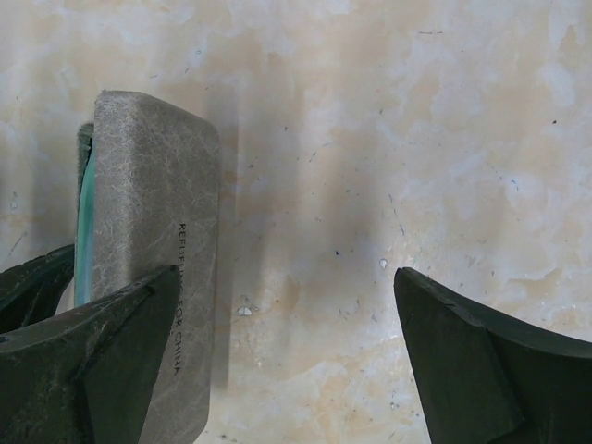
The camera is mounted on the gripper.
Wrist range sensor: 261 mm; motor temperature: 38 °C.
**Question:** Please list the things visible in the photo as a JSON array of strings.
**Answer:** ["grey leather-textured case with printed lettering", "teal or light green layer inside the case", "dark gripper fingers", "mottled beige surface"]

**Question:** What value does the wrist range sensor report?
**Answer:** 261 mm

**Question:** How do the point located at 153,231 and pixel 526,47 compare, which is closer to the camera?
**Answer:** The point located at 153,231.

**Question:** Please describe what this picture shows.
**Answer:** The picture shows a grey, leather-textured case with printed lettering and a teal or light green layer inside it, standing on a mottled beige surface beside the dark fingers of a gripper.

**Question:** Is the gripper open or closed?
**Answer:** The gripper is open.

**Question:** How far does the camera sit from pixel 298,18? Report lengths in millimetres.
**Answer:** 198 millimetres.

